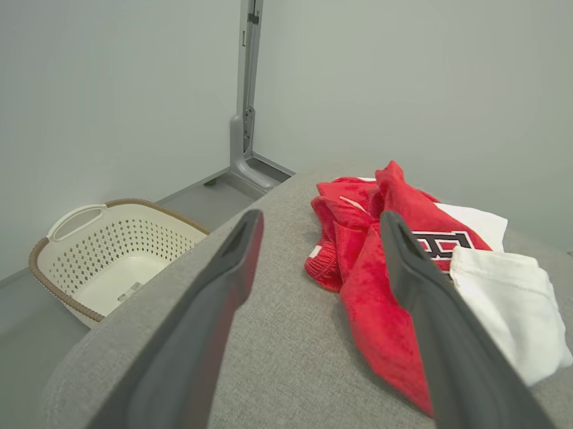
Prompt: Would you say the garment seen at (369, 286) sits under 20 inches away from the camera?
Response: Yes.

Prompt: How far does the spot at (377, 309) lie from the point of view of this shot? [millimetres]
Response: 222 millimetres.

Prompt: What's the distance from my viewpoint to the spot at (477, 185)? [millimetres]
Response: 664 millimetres.

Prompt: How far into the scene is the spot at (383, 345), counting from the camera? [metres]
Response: 0.206 metres.

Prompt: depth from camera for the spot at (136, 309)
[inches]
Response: 10.3 inches.

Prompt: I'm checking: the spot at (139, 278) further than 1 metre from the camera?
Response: No.

